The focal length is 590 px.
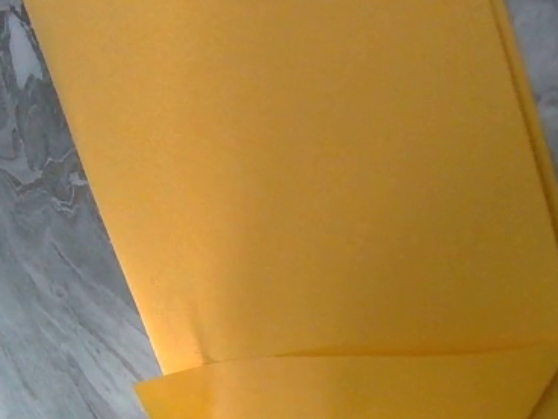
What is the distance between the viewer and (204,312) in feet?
0.365

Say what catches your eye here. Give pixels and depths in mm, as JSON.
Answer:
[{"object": "paper", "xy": [322, 135], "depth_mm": 75}]

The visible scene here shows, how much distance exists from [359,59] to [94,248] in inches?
4.19

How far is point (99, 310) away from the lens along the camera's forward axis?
163 mm

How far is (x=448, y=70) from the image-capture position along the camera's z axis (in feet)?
0.192

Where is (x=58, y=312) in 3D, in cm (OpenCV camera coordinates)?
(-7.2, 3.4, 19.6)

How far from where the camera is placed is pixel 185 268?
11.3cm

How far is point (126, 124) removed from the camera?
118 mm

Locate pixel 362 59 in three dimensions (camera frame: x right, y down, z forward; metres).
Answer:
(0.009, -0.016, 0.067)

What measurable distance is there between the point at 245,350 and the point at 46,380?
16.6 cm

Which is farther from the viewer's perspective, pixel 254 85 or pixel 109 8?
pixel 109 8

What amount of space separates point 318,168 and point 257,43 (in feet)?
0.061

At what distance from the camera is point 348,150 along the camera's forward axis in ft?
0.235

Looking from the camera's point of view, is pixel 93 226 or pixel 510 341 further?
pixel 93 226

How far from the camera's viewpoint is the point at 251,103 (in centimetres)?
8.5

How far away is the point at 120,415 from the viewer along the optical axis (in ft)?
0.563
